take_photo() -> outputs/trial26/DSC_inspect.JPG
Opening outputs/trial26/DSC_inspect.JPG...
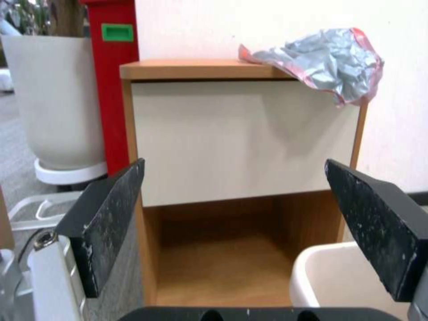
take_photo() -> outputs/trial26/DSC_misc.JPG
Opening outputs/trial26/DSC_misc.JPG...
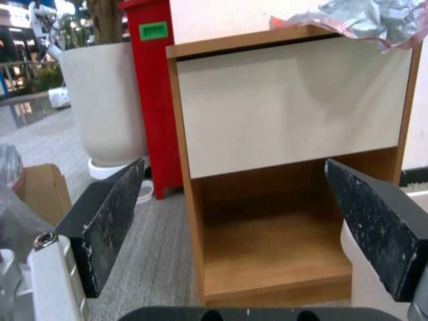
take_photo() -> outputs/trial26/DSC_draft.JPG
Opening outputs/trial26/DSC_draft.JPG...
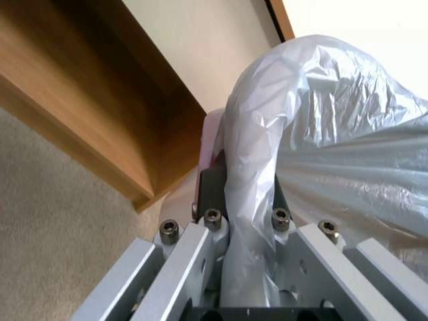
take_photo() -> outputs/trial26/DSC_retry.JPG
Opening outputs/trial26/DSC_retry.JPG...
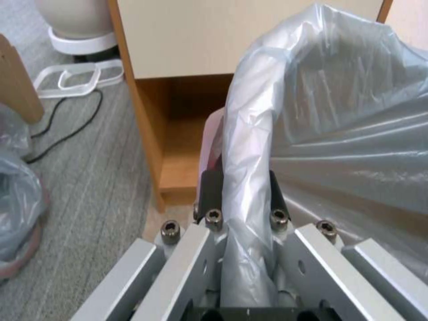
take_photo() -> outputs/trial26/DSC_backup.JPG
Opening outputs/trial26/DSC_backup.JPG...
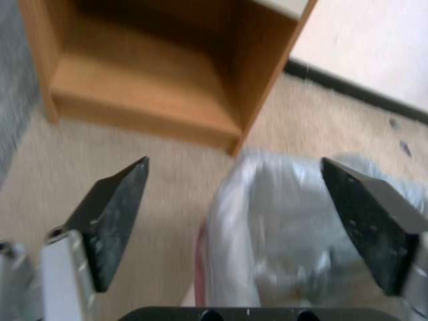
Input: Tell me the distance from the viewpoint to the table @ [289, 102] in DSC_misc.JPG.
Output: About 13.7 inches.
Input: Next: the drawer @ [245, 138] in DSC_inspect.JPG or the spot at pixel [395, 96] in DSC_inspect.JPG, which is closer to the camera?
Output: The drawer @ [245, 138] in DSC_inspect.JPG.
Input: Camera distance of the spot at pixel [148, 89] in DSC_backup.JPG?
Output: About 17.2 inches.
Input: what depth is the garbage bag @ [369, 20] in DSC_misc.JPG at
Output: About 11.2 inches.
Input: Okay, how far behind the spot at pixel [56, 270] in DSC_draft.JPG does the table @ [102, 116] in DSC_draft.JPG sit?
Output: About 3.9 inches.
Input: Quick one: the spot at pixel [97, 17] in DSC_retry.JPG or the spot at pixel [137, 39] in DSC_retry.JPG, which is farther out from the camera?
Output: The spot at pixel [97, 17] in DSC_retry.JPG.
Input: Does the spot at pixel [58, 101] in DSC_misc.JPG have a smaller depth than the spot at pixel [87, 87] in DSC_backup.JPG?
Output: No.
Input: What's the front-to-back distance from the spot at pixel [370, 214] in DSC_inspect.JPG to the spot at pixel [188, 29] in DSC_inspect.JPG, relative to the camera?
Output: About 20.3 inches.
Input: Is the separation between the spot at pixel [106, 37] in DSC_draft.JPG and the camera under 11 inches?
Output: No.
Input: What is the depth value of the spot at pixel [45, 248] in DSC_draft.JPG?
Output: About 14.0 inches.
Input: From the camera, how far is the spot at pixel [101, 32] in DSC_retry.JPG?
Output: About 35.6 inches.
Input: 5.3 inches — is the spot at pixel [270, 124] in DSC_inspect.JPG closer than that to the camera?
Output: No.
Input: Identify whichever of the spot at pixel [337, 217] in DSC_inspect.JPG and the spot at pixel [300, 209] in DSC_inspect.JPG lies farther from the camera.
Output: The spot at pixel [300, 209] in DSC_inspect.JPG.
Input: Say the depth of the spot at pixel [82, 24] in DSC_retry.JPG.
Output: About 33.8 inches.
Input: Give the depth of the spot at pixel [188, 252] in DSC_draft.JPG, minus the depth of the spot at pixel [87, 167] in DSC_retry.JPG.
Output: -21.8 inches.
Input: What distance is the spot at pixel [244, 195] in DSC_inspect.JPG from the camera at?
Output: About 14.5 inches.
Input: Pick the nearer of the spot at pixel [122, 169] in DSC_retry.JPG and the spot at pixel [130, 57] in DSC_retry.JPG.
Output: The spot at pixel [130, 57] in DSC_retry.JPG.
